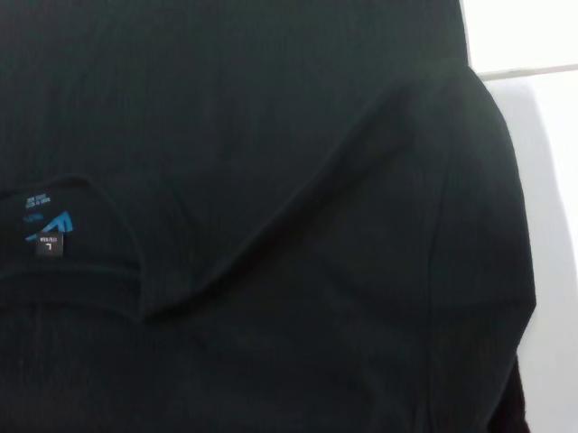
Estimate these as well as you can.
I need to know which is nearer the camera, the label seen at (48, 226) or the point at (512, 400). the point at (512, 400)
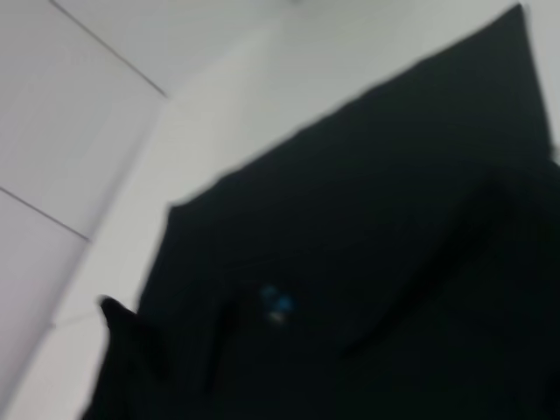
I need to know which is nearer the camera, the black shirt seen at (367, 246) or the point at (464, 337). the point at (464, 337)
